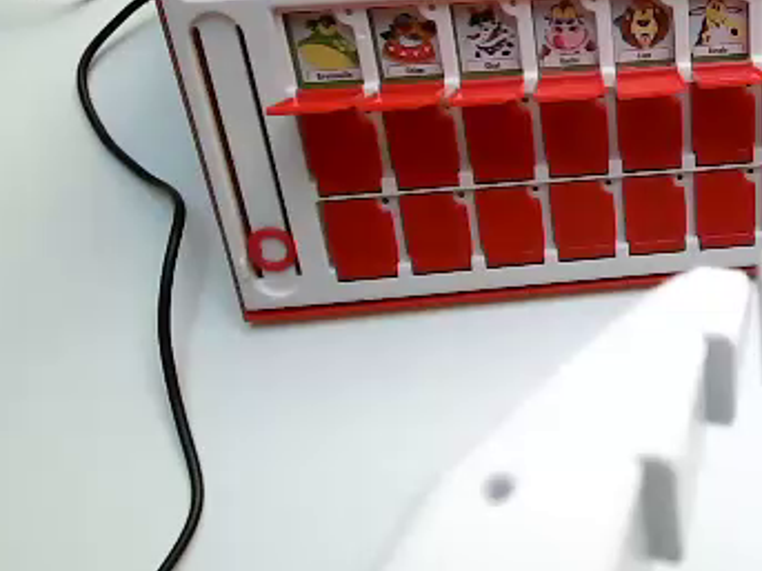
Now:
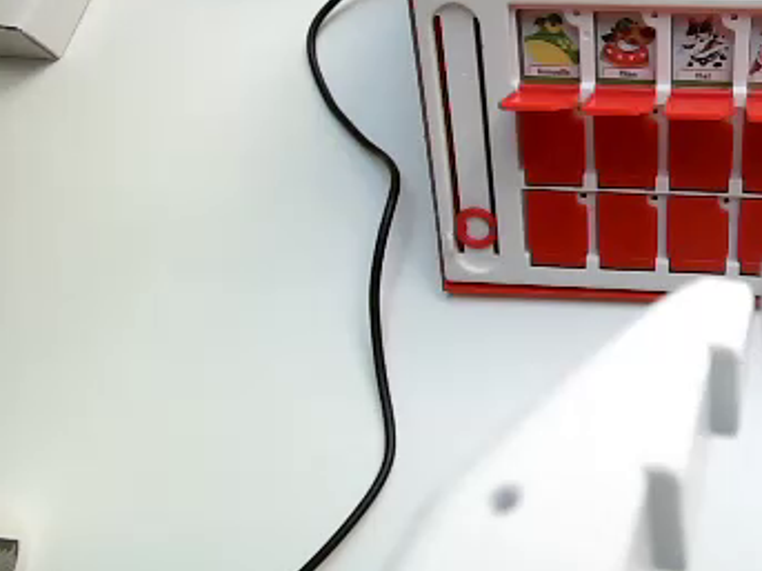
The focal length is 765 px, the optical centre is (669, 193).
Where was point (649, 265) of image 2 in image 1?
[466, 264]
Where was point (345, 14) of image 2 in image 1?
[120, 45]
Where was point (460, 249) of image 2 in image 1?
[258, 275]
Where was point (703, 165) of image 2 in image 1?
[503, 154]
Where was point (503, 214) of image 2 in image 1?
[299, 230]
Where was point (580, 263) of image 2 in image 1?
[392, 272]
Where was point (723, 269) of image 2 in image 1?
[542, 259]
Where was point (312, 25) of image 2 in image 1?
[82, 60]
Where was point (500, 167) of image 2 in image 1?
[289, 181]
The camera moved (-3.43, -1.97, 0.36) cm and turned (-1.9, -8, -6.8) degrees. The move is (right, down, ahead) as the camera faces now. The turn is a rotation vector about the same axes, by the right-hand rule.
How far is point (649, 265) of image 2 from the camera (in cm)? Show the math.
Match in image 1: (466, 264)
Lens distortion: small
Without the rotation = (466, 264) rotated by (1.9, 8, 6.8) degrees = (572, 219)
Disparity in x = 572 - 649 = -77 px
Pixels from centre = 572 - 669 = -97 px
Depth = (focal length * move right - pixels from centre * move ahead) / disparity = (765 * (-3.43) - (-97) * 0.36) / (-77) = (-2623.95 - (-34.92)) / (-77) = -2589.03 / (-77) = 33.6 cm
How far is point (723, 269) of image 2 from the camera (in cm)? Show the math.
Match in image 1: (542, 259)
Lens distortion: small
Without the rotation = (542, 259) rotated by (1.9, 8, 6.8) degrees = (645, 224)
Disparity in x = 645 - 723 = -78 px
Pixels from centre = 645 - 669 = -24 px
Depth = (focal length * move right - pixels from centre * move ahead) / disparity = (765 * (-3.43) - (-24) * 0.36) / (-78) = (-2623.95 - (-8.64)) / (-78) = -2615.31 / (-78) = 33.5 cm
